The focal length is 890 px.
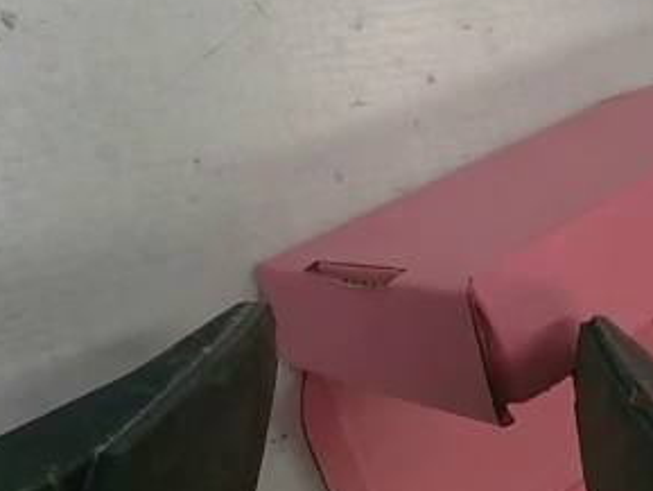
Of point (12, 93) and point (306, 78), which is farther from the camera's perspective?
point (306, 78)

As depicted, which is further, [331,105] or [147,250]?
[331,105]

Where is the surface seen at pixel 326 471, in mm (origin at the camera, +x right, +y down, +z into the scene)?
(0, 55, 221)

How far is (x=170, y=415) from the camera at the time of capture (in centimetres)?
10.0

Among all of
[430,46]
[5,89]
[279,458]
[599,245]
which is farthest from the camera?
[430,46]

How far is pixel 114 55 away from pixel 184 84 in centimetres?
1.6

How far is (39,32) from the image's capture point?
0.19 meters

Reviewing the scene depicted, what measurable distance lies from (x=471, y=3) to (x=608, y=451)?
16.4 centimetres

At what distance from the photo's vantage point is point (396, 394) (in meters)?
0.17

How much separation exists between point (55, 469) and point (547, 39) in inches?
8.37

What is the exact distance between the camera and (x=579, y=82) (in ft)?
0.87

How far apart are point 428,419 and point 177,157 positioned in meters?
0.09

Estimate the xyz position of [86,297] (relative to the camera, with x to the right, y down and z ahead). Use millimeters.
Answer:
(-50, 11, 196)

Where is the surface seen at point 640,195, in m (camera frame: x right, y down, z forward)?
(0.059, -0.009, 0.161)

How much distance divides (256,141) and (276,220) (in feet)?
0.06

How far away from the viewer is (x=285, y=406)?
21.7 centimetres

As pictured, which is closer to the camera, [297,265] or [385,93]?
[297,265]

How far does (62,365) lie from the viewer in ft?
0.63

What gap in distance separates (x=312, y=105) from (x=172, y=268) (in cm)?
5.3

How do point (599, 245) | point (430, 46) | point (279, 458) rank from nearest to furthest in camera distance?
point (599, 245) → point (279, 458) → point (430, 46)

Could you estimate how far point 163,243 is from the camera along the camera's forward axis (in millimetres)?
204

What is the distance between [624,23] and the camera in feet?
0.90

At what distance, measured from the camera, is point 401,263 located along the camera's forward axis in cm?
16.7
